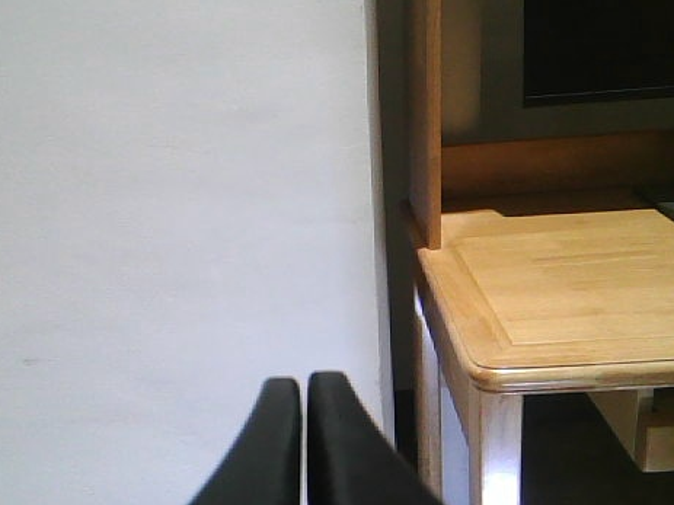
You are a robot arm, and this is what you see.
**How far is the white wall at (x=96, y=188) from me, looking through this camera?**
About 0.830 metres

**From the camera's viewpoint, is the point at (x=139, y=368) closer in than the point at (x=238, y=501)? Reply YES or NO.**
NO

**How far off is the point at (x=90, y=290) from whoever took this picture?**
About 0.872 metres

